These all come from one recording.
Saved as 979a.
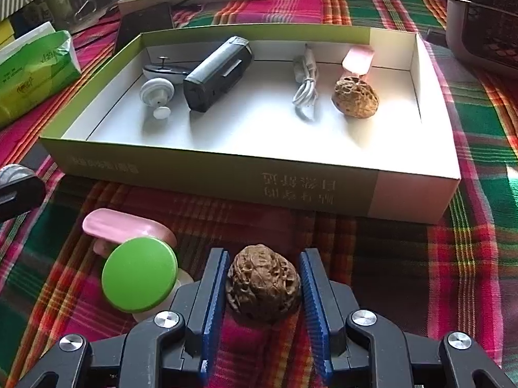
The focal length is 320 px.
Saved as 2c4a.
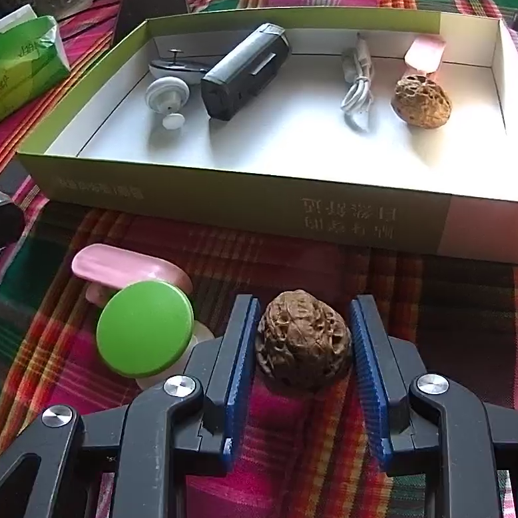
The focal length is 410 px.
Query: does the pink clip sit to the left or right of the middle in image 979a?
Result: left
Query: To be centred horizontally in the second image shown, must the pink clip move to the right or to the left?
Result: right
